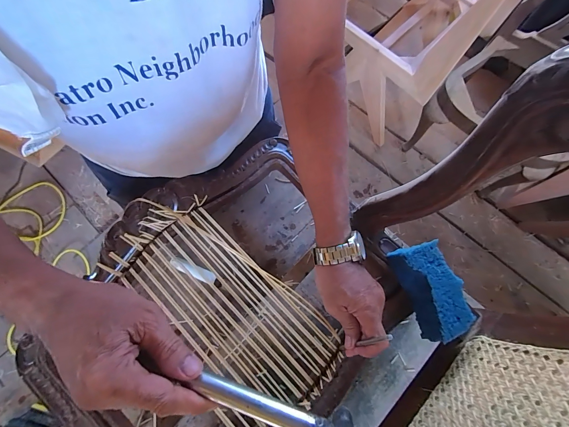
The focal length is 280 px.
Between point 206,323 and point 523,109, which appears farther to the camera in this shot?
point 206,323

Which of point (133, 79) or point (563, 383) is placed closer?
point (133, 79)

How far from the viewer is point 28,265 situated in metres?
0.236

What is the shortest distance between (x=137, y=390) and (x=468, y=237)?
1540mm

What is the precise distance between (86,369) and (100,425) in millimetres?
261

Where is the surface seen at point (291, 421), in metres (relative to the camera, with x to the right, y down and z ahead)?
(0.006, 0.166, 0.226)

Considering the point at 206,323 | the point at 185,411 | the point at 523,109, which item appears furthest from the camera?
the point at 206,323

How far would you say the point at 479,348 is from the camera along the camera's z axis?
0.399 m

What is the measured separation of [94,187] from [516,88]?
1.729 m

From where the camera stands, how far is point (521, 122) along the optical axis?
0.689 feet

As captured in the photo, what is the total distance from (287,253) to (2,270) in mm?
424

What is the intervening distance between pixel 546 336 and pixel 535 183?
1144 millimetres

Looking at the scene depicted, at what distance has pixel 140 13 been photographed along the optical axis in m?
0.174

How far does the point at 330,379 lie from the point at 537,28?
4.748ft

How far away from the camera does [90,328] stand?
0.215 m

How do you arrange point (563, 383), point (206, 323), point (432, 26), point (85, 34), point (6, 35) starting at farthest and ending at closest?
point (432, 26)
point (206, 323)
point (563, 383)
point (85, 34)
point (6, 35)

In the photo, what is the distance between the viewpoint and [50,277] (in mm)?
233

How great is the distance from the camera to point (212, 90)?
0.912 feet

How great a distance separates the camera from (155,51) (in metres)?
0.204

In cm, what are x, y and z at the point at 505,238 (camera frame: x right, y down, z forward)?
(110.3, 12.7, 141.5)

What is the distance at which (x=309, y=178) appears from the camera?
36.2 centimetres

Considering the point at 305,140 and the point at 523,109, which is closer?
the point at 523,109

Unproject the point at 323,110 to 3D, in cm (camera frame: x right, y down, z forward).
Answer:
(4.6, -12.1, 33.4)
